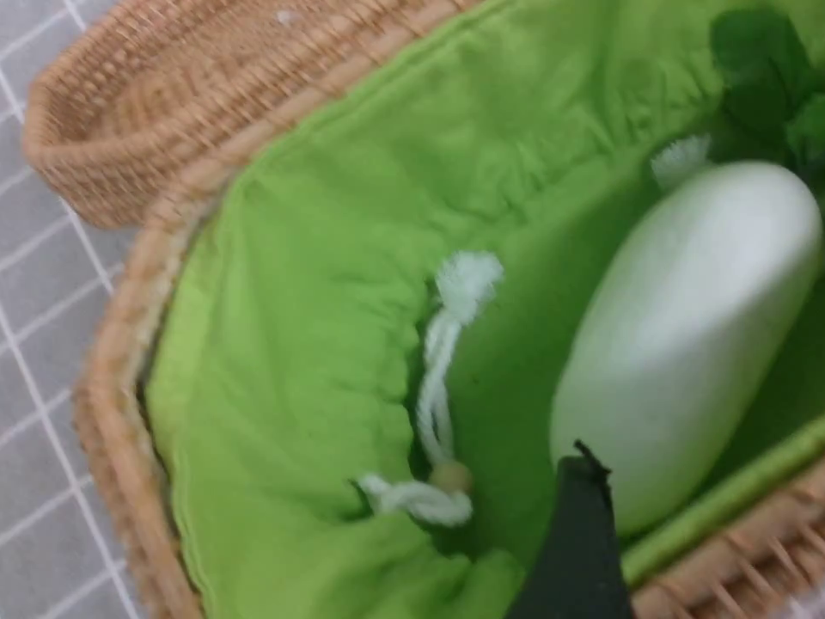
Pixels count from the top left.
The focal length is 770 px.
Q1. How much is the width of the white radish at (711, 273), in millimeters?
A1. approx. 51 millimeters

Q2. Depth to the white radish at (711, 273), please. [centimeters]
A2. approx. 20.5 centimeters

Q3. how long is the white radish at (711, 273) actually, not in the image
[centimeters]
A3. approx. 9.5 centimeters

